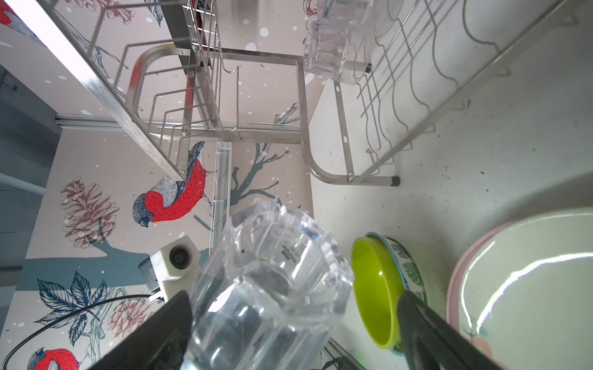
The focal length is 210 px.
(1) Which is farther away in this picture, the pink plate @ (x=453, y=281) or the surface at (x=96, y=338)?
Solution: the surface at (x=96, y=338)
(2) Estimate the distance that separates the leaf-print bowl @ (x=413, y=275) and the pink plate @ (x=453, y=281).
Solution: ~4 centimetres
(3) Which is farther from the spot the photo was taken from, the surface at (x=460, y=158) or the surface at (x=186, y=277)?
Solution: the surface at (x=460, y=158)
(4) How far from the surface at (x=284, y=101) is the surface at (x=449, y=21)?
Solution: ~61 centimetres
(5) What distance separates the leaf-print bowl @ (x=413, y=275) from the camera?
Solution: ~21 centimetres
